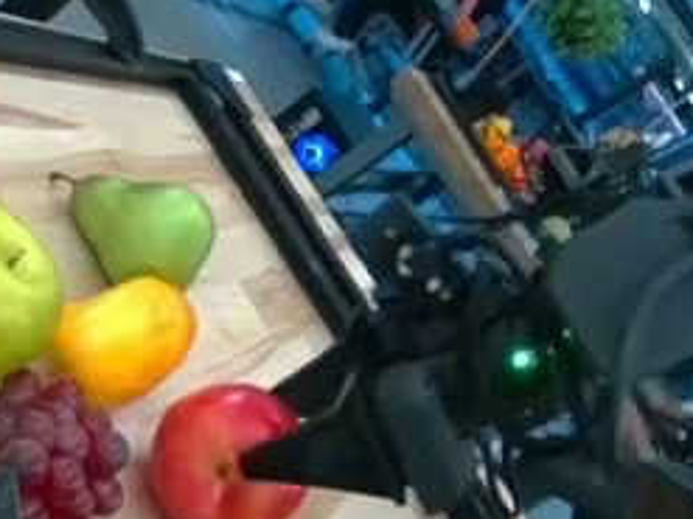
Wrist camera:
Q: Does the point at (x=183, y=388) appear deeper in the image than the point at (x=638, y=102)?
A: no
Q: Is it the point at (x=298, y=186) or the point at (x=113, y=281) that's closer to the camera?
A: point at (x=113, y=281)
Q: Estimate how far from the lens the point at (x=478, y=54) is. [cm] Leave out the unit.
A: 399.5
